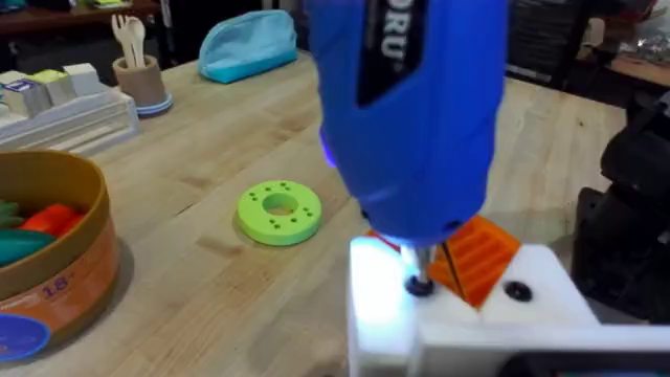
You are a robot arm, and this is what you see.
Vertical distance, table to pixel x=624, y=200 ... 7.7 cm
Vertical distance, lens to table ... 28.4 cm
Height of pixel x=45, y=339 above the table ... 2.1 cm
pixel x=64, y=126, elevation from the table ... 3.7 cm
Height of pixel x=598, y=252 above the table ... 1.5 cm
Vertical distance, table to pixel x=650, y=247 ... 3.6 cm
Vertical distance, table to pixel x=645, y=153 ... 13.6 cm
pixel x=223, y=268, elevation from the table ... 0.0 cm
